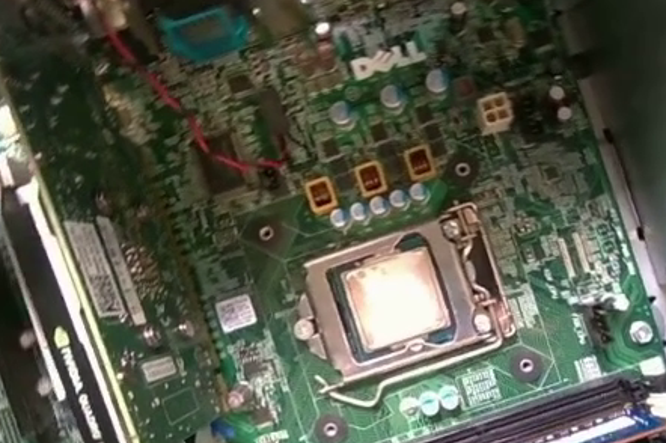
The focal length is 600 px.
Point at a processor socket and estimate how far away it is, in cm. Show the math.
Location: (407, 300)
Opposite edges: (308, 344), (497, 274)
Size in pixels = √((497 − 308)² + (344 − 274)²) = 202 px
Actual size ≈ 7.3 cm
Depth = focal length × actual size / size in pixels = 600 × 7.3 / 202 = 21.7 cm
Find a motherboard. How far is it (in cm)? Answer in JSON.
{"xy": [333, 265], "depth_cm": 21.3}
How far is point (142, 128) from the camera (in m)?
0.216
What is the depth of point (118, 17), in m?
0.190
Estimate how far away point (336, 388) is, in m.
0.215
